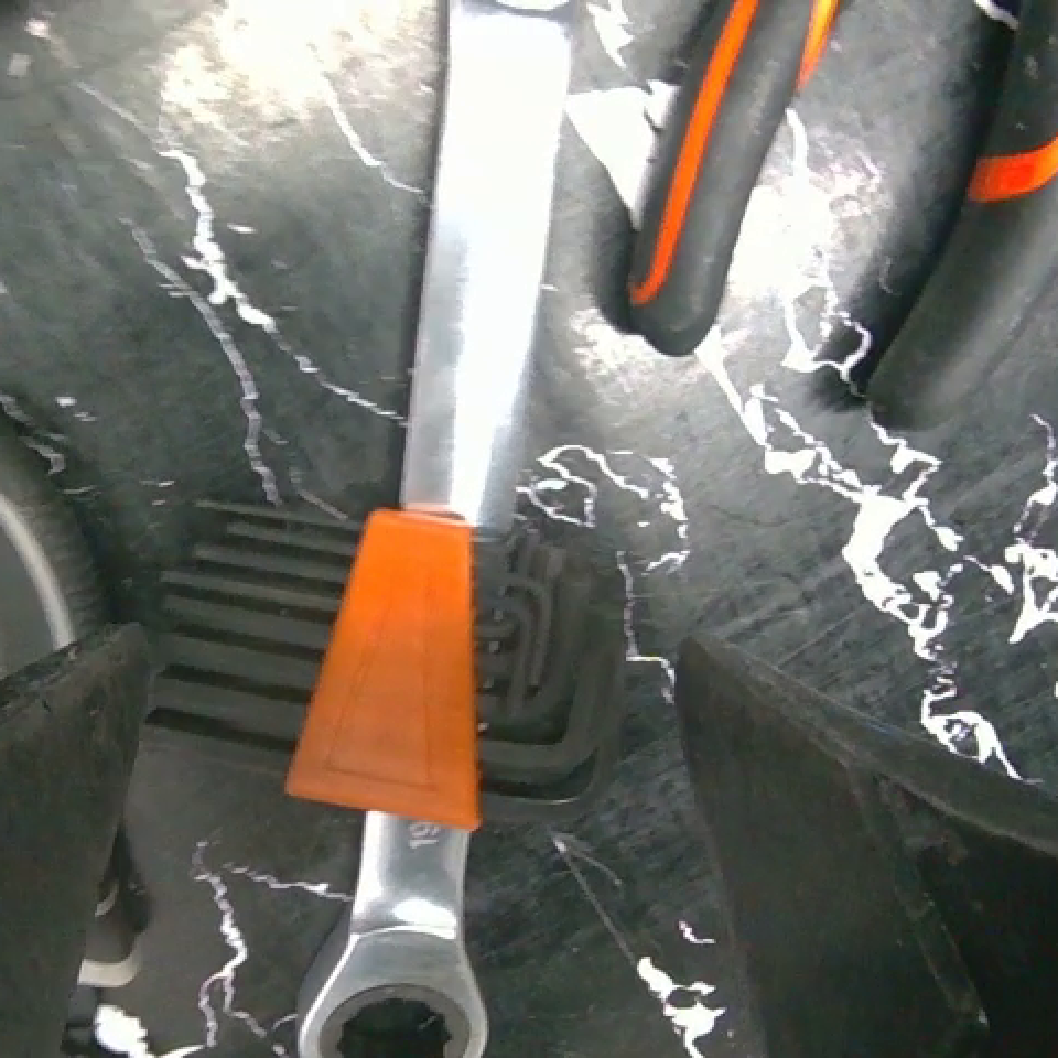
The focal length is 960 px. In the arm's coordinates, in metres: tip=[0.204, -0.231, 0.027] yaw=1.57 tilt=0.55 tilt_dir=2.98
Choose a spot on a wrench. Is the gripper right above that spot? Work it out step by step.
Wrench: at (479, 287)
Where the gripper would land: (406, 651)
Error right in the picture ≈ 0.011 m
Error up in the picture ≈ 0.055 m
Picture right, in the arm's axes = (cos(yaw), sin(yaw)) = (cos(1.57), sin(1.57)) = (0.001, 1.000)
Picture up, in the arm's axes = (-sin(yaw), cos(yaw)) = (-1.000, 0.001)
Move = error right · picture right + error up · picture up = 0.011 · (0.001, 1.000) + 0.055 · (-1.000, 0.001) = (-0.055, 0.011) m
Target = tip + move = (0.204, -0.231) + (-0.055, 0.011) = (0.149, -0.220) m
Distance to move = √((-0.055)² + 0.011²) = 0.056 m
Lined up (within 0.02 m)? 0.056 ≥ 0.02, so no
